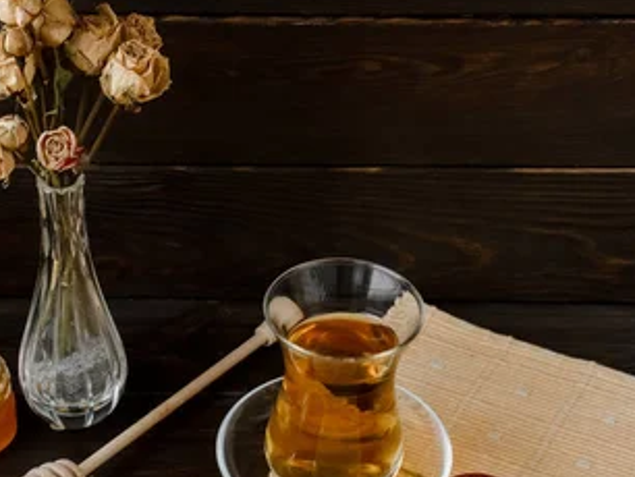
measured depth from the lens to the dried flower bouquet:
1.160 m.
